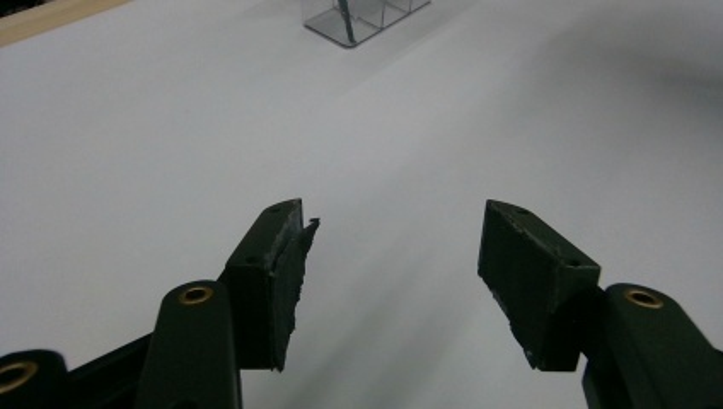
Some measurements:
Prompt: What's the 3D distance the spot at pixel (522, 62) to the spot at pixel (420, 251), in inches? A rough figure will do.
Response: 8

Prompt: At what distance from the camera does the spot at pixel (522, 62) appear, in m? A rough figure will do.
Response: 0.31

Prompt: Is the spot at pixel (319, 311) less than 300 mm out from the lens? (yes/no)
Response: Yes.

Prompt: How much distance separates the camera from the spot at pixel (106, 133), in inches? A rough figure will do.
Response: 10

